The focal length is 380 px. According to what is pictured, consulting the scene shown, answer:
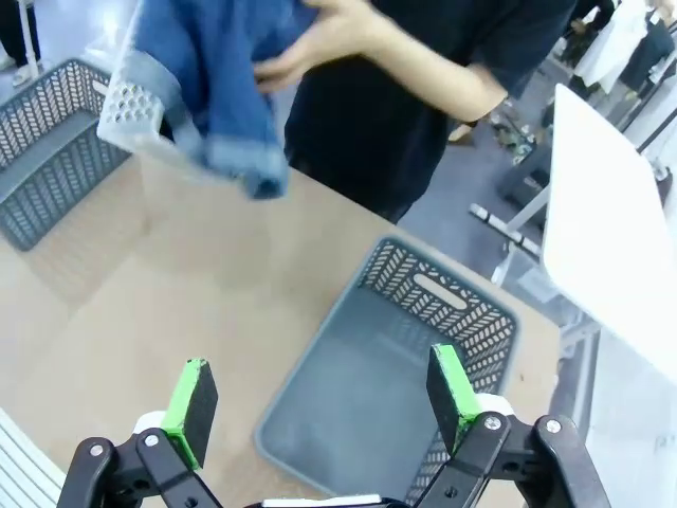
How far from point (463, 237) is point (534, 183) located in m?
0.710

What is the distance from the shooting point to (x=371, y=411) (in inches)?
19.03

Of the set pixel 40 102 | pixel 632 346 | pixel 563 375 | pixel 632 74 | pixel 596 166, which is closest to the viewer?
pixel 40 102

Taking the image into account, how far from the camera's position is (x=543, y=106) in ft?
10.018

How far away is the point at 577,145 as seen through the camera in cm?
107.6

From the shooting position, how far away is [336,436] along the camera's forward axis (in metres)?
0.456

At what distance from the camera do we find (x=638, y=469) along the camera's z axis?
101.8 centimetres

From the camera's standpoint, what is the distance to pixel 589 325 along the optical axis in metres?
0.863

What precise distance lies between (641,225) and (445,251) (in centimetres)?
97.6

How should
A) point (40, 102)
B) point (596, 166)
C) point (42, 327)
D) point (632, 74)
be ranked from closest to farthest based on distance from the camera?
point (42, 327) < point (40, 102) < point (596, 166) < point (632, 74)

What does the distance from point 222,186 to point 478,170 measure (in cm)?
199.4

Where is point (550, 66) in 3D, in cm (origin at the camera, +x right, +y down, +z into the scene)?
(261.6, -242.7, 380.4)

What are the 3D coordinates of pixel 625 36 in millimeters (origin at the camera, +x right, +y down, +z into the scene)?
(1803, -1422, 1603)

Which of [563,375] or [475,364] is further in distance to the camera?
[563,375]

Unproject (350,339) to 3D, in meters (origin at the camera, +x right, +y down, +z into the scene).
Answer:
(0.017, 0.105, 0.527)

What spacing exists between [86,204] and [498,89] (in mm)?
660

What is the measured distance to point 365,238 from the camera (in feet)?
2.061

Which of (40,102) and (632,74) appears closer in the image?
(40,102)

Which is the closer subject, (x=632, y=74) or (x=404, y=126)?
(x=404, y=126)

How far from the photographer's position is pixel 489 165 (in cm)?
230.7

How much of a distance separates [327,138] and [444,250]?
1252 mm

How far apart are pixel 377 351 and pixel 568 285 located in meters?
0.475

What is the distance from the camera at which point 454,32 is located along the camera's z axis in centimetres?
45.6
